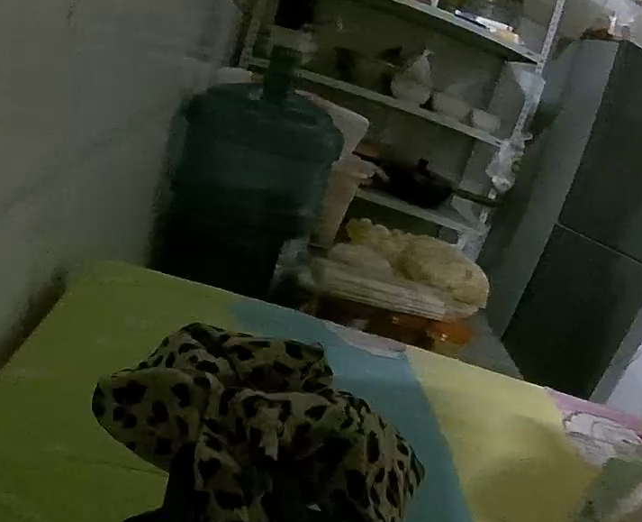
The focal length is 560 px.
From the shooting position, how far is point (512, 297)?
2011 millimetres

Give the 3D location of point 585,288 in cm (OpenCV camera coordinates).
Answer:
(102.9, 7.7, 196.4)

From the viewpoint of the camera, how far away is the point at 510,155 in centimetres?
188.9

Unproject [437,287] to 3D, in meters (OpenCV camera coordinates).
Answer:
(0.269, 0.056, 1.259)

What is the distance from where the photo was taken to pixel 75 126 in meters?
0.32

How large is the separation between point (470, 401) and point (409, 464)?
239 millimetres

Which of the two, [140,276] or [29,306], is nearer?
[29,306]

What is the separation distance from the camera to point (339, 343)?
369mm

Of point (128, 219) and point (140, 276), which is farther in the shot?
point (128, 219)

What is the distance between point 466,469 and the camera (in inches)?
11.21

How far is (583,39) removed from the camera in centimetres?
186.2

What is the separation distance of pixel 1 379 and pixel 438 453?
23.4 centimetres

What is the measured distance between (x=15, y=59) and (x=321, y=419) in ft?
0.66

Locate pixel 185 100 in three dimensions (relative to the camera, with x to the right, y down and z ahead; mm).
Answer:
(-198, -246, 794)

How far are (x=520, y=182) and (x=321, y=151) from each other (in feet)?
4.95

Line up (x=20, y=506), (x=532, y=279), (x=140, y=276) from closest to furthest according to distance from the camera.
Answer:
(x=20, y=506)
(x=140, y=276)
(x=532, y=279)

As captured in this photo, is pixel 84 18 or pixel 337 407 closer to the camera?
pixel 337 407

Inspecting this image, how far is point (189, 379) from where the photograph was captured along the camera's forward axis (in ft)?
0.40

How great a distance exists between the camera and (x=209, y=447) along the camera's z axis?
102 mm

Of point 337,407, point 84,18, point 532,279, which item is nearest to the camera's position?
point 337,407

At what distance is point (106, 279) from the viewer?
1.149 ft

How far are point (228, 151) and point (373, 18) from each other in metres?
1.37

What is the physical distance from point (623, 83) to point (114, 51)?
1.84m
